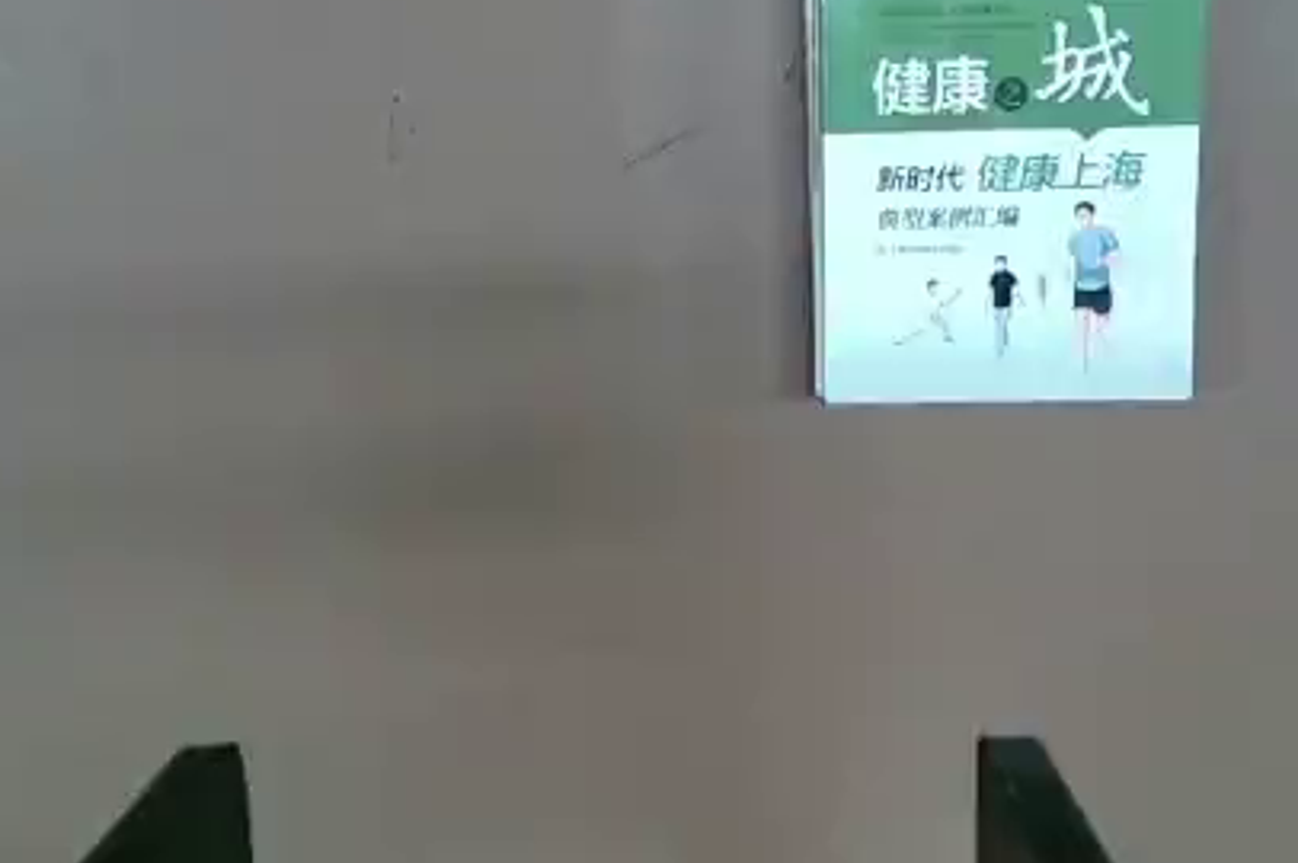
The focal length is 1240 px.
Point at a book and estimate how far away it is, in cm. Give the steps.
Position in the image: (1002, 33)
Opposite edges: (813, 135), (1200, 135)
Apparent span = 1200 - 813 = 387 px
Actual span ≈ 17.7 cm
Depth = focal length * actual span / apparent span = 1240 * 17.7 / 387 = 56.7 cm
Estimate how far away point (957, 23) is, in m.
0.556
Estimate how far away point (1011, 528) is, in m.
0.640
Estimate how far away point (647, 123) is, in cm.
60.8
